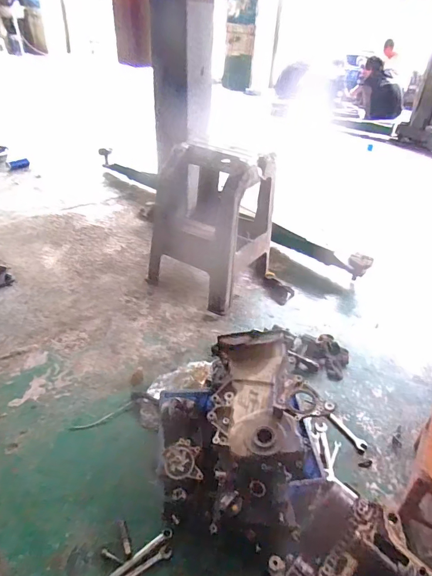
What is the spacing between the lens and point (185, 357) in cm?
144.8

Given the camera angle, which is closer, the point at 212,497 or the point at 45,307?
the point at 212,497

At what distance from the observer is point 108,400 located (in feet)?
4.234

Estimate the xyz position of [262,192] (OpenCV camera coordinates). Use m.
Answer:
(0.205, -0.422, 1.727)

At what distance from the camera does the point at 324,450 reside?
3.918 ft

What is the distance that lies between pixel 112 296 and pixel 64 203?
1.043 metres

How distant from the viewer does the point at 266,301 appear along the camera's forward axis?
1775mm

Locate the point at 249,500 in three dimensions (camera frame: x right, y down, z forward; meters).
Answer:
(0.079, 0.499, 0.919)

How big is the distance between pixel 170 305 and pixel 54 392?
604mm

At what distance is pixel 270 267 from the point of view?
6.429 feet

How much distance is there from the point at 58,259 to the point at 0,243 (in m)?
0.342

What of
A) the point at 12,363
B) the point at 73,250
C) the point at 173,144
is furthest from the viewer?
the point at 73,250

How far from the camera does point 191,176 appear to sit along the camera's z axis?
80.49 inches

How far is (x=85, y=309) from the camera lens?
5.429 feet

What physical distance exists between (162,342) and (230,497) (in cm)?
72.0

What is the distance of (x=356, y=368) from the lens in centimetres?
149.4

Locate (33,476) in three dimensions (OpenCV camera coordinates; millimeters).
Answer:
(-500, 518, 1076)

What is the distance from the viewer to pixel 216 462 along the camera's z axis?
0.981 m

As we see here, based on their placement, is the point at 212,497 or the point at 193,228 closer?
the point at 212,497

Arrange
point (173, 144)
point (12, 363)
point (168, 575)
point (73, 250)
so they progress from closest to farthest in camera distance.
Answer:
point (168, 575)
point (12, 363)
point (173, 144)
point (73, 250)

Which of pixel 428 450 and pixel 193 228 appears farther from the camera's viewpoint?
pixel 193 228

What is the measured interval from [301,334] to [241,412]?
2.009 ft

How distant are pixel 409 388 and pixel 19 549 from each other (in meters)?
1.298
